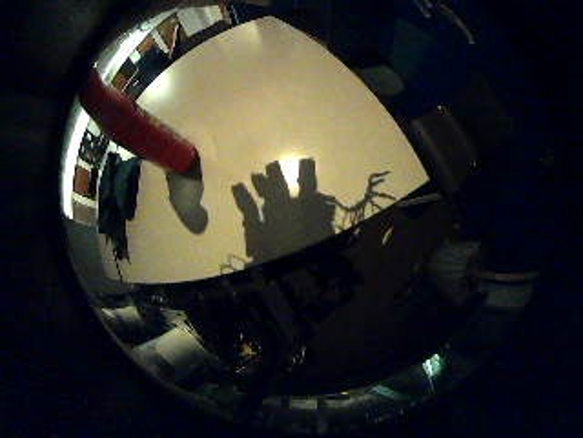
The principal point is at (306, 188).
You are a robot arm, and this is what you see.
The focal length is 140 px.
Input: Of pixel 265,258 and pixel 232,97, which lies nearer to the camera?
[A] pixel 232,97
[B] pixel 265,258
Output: B
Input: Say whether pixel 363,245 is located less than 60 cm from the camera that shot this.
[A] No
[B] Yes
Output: A
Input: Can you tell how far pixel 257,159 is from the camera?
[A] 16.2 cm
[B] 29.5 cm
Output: A
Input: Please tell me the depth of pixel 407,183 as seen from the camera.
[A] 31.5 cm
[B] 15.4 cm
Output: B
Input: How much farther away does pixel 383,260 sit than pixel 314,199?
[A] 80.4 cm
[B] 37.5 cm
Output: A
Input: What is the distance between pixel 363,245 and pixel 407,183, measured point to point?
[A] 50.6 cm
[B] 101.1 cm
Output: B
